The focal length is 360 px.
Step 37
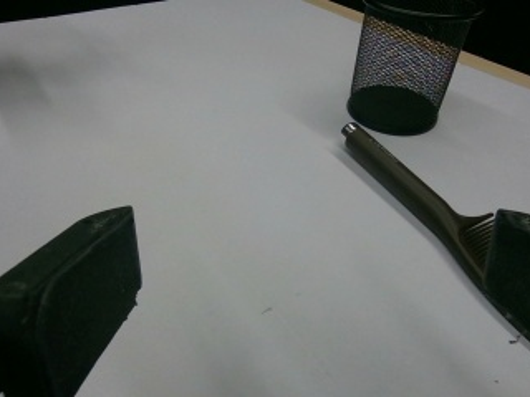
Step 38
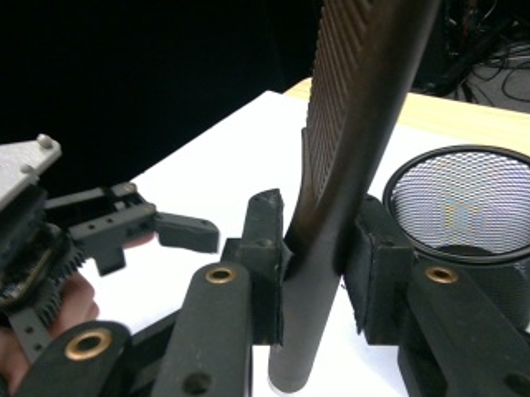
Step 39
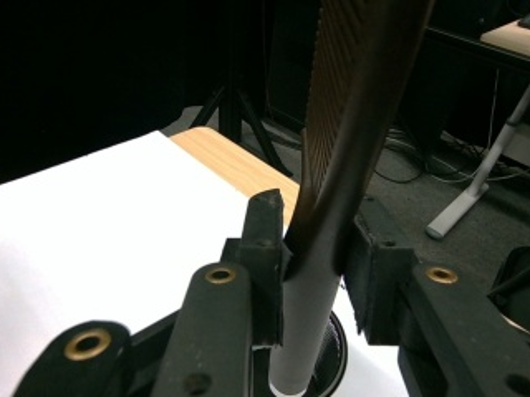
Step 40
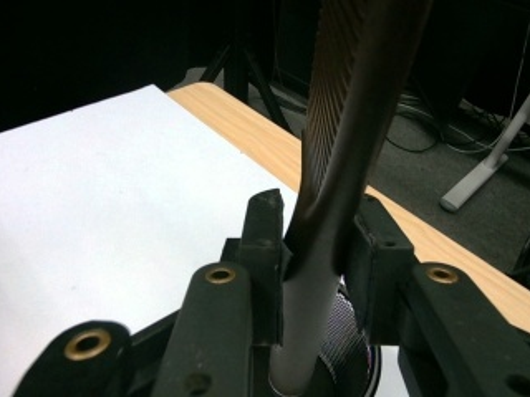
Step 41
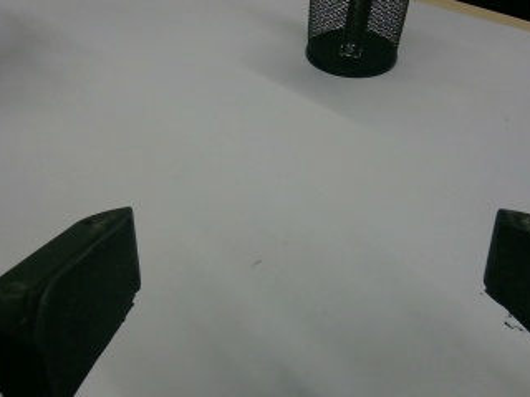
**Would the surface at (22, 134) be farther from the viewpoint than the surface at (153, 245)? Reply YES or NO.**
YES

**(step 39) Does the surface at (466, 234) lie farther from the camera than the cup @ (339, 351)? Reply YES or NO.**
YES

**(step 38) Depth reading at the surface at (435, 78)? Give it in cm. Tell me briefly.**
Around 139.5 cm.

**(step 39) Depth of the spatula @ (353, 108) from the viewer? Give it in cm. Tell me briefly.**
Looks like 6.3 cm.

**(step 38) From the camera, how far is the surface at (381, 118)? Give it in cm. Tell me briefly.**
Its depth is about 6.2 cm.

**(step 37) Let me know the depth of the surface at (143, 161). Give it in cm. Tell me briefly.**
27.5 cm, roughly.

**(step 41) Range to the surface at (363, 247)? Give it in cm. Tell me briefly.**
I'd estimate 18.9 cm.

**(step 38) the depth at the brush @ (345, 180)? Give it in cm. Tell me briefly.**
Estimated at 7.2 cm.

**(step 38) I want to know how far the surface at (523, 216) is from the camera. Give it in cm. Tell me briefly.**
That's 20.4 cm.

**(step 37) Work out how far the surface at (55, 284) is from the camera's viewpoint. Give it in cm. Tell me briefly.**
I'd say 6.1 cm.

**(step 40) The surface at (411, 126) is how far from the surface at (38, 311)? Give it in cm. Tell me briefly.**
166.8 cm or so.

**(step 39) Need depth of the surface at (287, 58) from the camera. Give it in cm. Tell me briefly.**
The camera is 159.2 cm from the surface at (287, 58).

